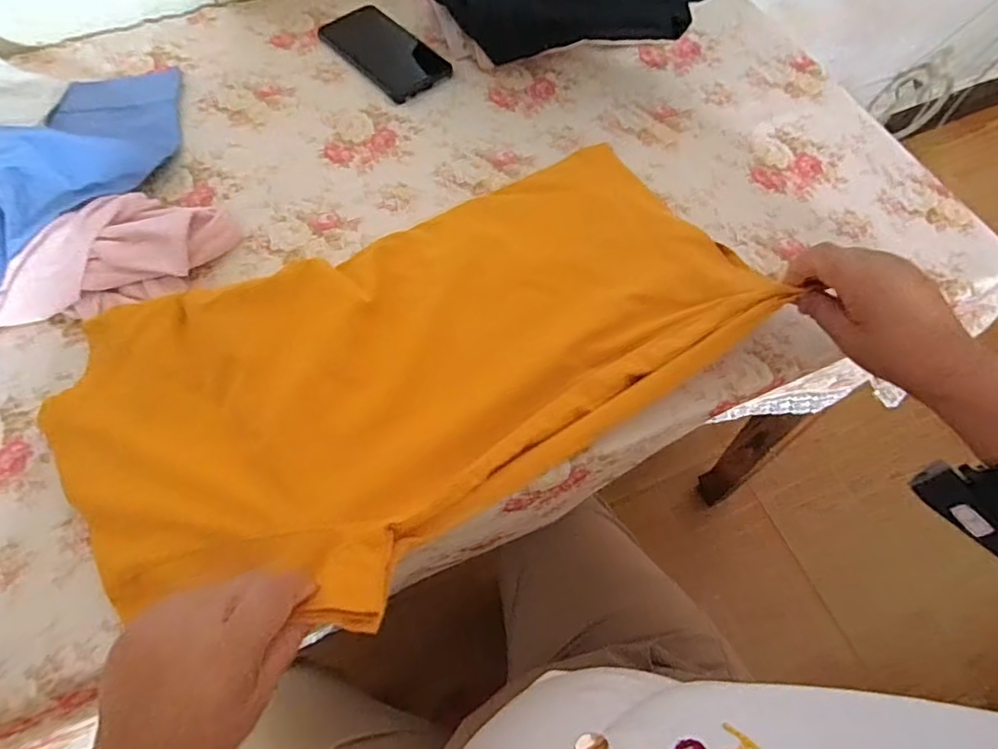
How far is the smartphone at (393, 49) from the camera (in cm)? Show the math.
Edges: (342, 16), (429, 89)
Actual span parallel to the image plane ≈ 12.9 cm
Span in the image = √((429 - 342)² + (89 - 16)²) = 114 px
Focal length ≈ 580 px
Depth = focal length × actual span / span in the image = 580 × 12.9 / 114 = 65.6 cm
